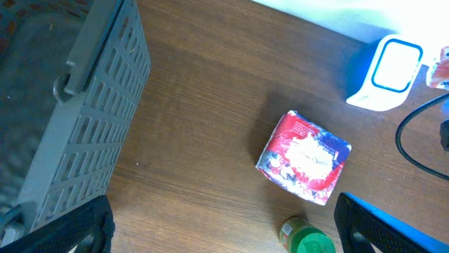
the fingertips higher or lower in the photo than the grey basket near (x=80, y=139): Lower.
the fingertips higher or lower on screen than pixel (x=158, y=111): Lower.
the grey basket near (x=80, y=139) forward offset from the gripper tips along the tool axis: 4 inches.
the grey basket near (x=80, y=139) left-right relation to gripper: Left.
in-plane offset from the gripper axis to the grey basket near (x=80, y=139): Left by 5 inches, down by 1 inch.
